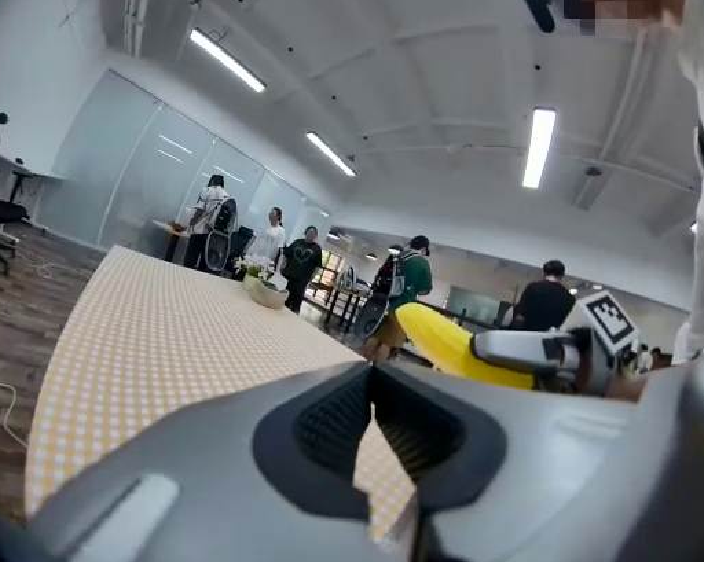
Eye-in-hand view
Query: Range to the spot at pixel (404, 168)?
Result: 416 cm
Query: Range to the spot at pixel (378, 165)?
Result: 420 cm
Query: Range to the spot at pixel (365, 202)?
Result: 475 cm
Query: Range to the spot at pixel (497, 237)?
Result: 306 cm
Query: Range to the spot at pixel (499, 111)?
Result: 183 cm
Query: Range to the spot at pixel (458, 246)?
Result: 342 cm
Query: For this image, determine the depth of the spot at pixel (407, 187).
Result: 415 cm
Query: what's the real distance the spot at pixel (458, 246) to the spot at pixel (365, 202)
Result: 246 cm
